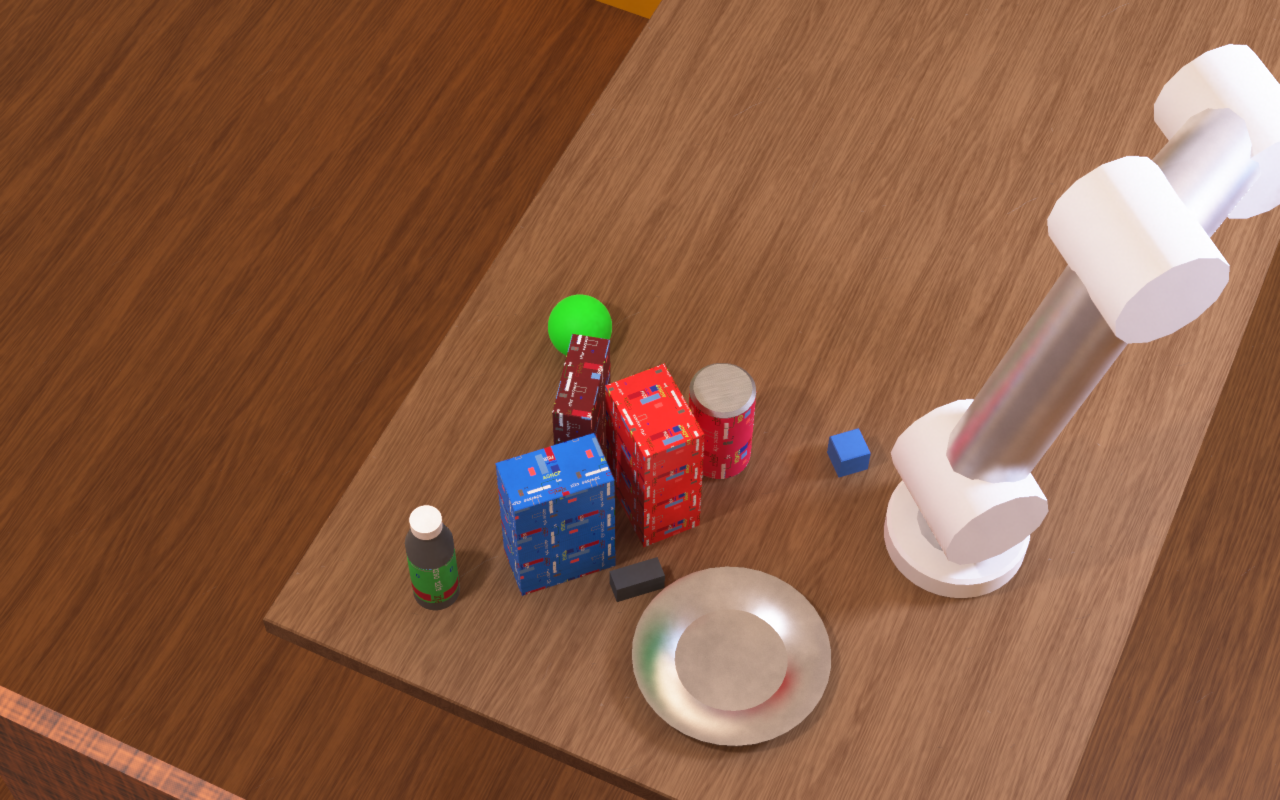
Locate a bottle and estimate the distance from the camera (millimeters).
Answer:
[431,560], 1980 millimeters

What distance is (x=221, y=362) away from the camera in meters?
3.33

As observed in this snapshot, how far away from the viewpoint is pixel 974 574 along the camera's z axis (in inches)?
80.54

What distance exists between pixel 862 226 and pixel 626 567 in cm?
52.1

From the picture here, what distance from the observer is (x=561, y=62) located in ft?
12.12

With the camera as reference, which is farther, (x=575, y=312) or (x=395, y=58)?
(x=395, y=58)

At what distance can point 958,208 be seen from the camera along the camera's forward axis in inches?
92.42

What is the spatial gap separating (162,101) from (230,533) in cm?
89.3

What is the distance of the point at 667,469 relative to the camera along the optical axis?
199.7 centimetres

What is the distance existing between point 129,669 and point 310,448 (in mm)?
443

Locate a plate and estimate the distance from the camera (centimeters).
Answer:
(731, 656), 202.9 centimeters

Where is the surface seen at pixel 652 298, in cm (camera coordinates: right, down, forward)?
(1.4, -11.0, 227.5)

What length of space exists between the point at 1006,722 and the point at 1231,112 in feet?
1.99

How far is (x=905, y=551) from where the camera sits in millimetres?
2060

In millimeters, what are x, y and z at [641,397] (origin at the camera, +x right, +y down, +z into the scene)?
(1, -2, 1998)

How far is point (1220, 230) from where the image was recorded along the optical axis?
2.33 m

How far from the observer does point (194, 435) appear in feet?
10.67

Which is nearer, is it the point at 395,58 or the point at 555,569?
the point at 555,569

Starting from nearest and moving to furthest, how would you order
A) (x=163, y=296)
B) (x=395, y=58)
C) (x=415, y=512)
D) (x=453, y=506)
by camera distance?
(x=415, y=512)
(x=453, y=506)
(x=163, y=296)
(x=395, y=58)
